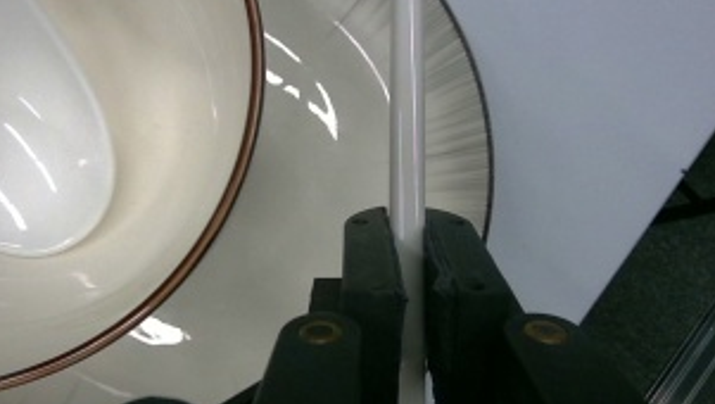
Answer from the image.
Pixel column 74, row 10 has a depth from the camera of fourteen centimetres.
Pixel column 119, row 129 sits fourteen centimetres from the camera.
The bowl near column 34, row 293 appears at a camera distance of thirteen centimetres.
As the crow flies, pixel column 74, row 10 to the bowl near column 34, row 293 is seven centimetres.
In this image, the depth of pixel column 74, row 350 is roughly nine centimetres.
